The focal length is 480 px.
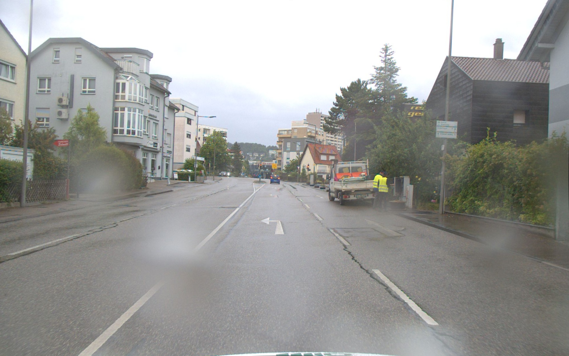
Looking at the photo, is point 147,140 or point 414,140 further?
point 147,140

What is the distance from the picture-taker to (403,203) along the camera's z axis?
21.6 meters

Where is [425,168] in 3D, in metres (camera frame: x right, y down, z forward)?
(6.96, -0.32, 24.46)

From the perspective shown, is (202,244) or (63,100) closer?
(202,244)

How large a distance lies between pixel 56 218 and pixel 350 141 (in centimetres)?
3270

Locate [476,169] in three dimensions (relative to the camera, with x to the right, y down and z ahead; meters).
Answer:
(6.46, -0.18, 16.46)

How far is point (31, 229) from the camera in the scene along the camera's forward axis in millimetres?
12817

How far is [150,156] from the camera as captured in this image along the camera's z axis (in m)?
51.7

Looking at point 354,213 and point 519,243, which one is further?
point 354,213

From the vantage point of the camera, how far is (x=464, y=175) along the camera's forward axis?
17.2m

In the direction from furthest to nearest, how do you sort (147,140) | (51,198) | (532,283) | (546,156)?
(147,140) → (51,198) → (546,156) → (532,283)

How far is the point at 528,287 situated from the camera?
6817 millimetres

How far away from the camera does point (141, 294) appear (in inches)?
239

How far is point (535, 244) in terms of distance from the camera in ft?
35.9

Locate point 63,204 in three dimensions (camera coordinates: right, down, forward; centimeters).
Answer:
(-1036, 127, 2193)

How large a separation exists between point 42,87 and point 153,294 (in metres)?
45.8

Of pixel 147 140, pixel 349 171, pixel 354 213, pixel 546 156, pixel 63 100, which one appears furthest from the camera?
pixel 147 140

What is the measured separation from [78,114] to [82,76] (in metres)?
3.30

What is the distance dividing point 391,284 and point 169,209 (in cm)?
1473

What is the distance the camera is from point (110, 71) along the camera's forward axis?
43911mm

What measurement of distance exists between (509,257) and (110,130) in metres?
40.5

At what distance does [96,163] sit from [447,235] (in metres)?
24.3

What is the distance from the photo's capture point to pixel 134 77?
148ft
